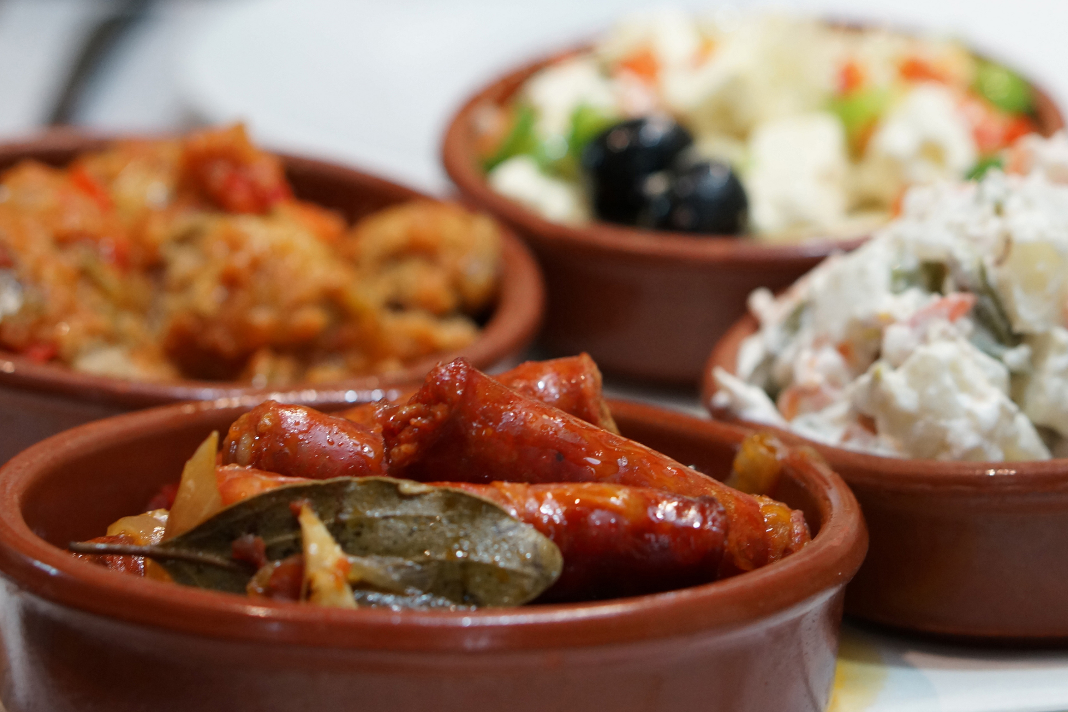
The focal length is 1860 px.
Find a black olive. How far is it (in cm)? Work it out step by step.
Position in the image: (630, 163)
Edges: (594, 209), (667, 118)
Apparent size = sqrt((667 - 594)**2 + (209 - 118)**2) = 117 px
Real size ~ 2.5 cm
Depth = focal length * real size / apparent size = 1860 * 2.5 / 117 = 39.7 cm
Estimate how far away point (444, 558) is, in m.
0.239
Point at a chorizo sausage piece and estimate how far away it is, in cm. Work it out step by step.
Position in the image: (546, 451)
Edges: (399, 410), (776, 532)
Apparent size = sqrt((776 - 399)**2 + (532 - 410)**2) = 396 px
Real size ~ 5.3 cm
Depth = focal length * real size / apparent size = 1860 * 5.3 / 396 = 24.9 cm
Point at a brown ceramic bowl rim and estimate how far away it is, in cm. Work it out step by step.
Position in the image: (616, 233)
Edges: (445, 169), (1061, 126)
Apparent size = sqrt((1061 - 445)**2 + (169 - 126)**2) = 617 px
Real size ~ 12.4 cm
Depth = focal length * real size / apparent size = 1860 * 12.4 / 617 = 37.4 cm
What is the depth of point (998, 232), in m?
0.286
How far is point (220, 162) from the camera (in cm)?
35.3
